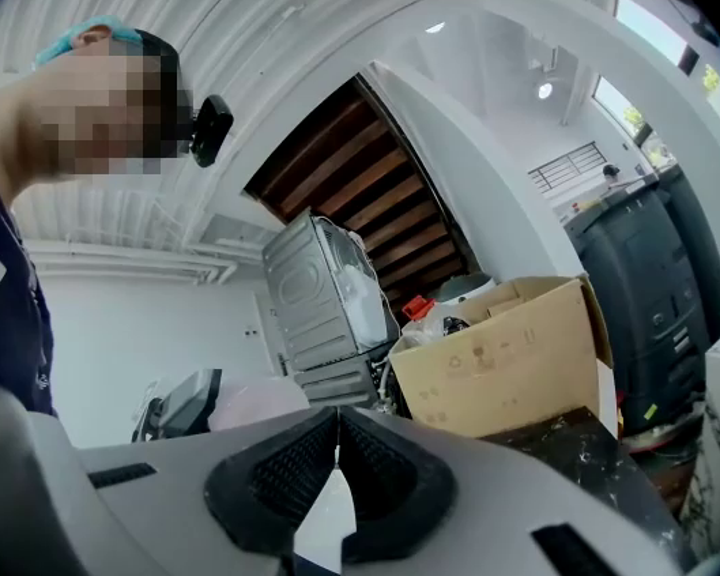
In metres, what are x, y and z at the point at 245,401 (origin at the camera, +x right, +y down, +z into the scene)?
(-0.077, 0.077, 0.115)

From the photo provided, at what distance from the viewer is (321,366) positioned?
3.244ft

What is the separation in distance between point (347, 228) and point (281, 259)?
1.710 feet

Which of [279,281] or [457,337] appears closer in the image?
[457,337]

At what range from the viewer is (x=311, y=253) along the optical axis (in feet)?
3.469

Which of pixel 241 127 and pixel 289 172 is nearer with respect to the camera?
pixel 241 127

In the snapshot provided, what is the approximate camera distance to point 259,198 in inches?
64.21

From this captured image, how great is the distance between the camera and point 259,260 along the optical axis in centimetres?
235.5

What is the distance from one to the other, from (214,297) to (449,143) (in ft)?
8.807

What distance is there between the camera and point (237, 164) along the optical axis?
122.2 centimetres

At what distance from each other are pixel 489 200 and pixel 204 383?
45.18 inches

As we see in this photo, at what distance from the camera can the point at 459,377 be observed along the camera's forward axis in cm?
45.4

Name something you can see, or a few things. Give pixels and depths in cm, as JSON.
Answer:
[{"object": "bottle", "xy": [263, 401], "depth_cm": 12.3}]

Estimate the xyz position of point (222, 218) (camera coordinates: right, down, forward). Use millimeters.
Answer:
(-1332, -702, 1709)

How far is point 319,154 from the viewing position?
1.490m

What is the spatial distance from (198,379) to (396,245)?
2222 millimetres

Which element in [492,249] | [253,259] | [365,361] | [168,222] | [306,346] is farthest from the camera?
[253,259]

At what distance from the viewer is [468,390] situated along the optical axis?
1.453 feet
